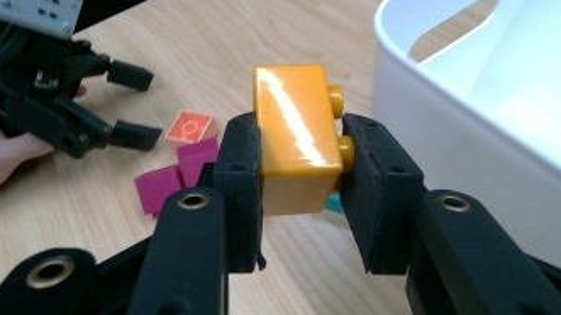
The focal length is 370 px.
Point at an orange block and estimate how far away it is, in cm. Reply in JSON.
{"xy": [295, 136], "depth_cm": 9.9}
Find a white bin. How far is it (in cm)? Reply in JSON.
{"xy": [524, 63], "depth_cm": 27.6}
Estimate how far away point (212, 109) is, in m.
0.351
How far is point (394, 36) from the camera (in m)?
0.187
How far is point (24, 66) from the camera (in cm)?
27.0
